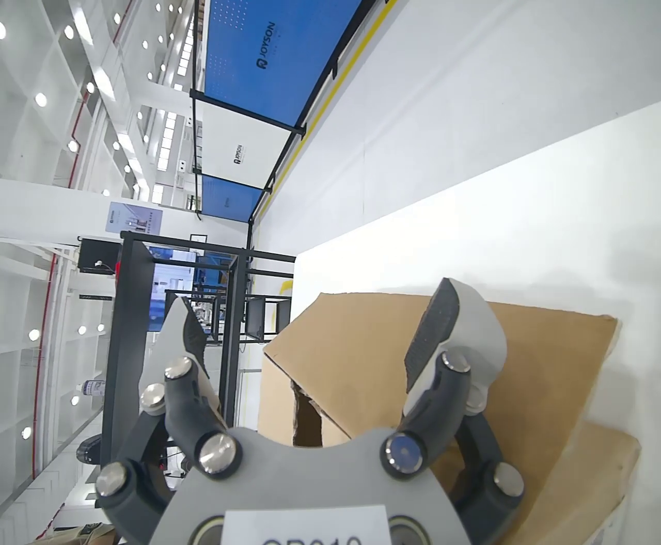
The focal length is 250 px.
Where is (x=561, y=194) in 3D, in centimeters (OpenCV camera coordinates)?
(18.6, -6.1, 18.3)

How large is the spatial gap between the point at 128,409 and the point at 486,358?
0.999 m

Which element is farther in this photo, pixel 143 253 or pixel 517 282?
pixel 143 253

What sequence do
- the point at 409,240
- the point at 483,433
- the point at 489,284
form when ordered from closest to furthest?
1. the point at 483,433
2. the point at 489,284
3. the point at 409,240

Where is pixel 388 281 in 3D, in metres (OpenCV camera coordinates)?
(0.096, 0.016, 0.376)

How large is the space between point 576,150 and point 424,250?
6.68 inches

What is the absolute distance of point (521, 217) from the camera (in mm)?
211

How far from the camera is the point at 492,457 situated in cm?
7.0

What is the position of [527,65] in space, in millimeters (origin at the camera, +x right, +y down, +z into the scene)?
(660, -673, 724)

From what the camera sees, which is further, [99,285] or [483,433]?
[99,285]

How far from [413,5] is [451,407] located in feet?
7.019

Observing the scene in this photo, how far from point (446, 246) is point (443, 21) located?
1.526 metres

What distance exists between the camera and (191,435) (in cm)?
6.2

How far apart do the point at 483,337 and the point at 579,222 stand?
0.177 metres

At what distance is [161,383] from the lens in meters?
0.079

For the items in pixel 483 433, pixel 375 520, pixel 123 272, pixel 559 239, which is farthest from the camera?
pixel 123 272

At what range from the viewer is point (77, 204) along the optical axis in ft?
8.216

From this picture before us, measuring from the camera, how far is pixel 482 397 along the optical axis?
76 mm

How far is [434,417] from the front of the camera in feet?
0.210

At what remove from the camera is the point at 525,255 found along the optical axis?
0.206 m

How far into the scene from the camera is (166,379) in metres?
0.076

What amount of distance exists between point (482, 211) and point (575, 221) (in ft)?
0.262

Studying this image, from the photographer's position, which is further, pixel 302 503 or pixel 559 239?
pixel 559 239
